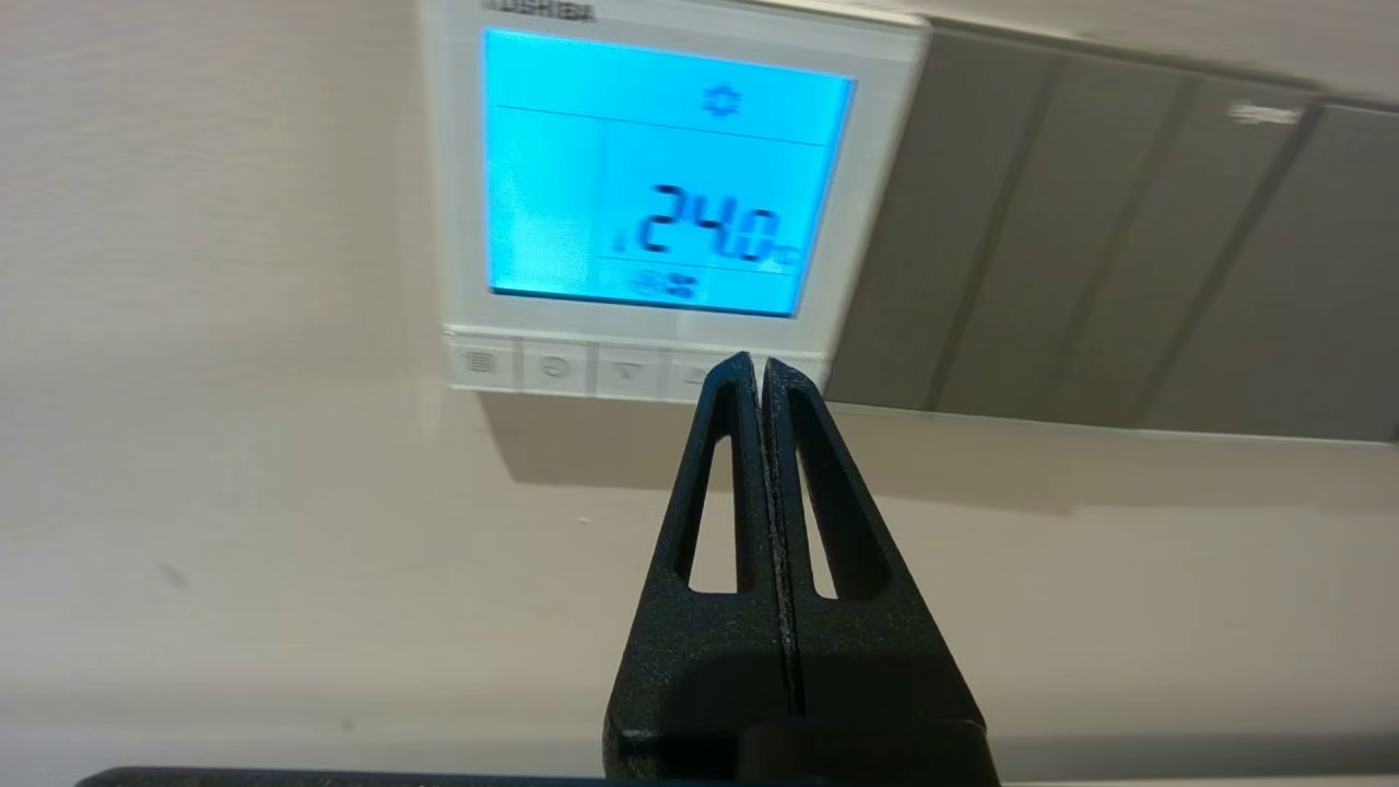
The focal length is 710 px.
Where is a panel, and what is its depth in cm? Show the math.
Location: (668, 174)
Endpoints: (438, 201), (876, 201)
Apparent span = 876 - 438 = 438 px
Actual span ≈ 8.4 cm
Depth = focal length * actual span / apparent span = 710 * 8.4 / 438 = 13.6 cm
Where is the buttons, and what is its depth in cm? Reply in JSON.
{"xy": [627, 374], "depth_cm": 15.9}
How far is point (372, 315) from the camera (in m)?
0.161
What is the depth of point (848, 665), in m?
0.074
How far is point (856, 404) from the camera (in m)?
0.173
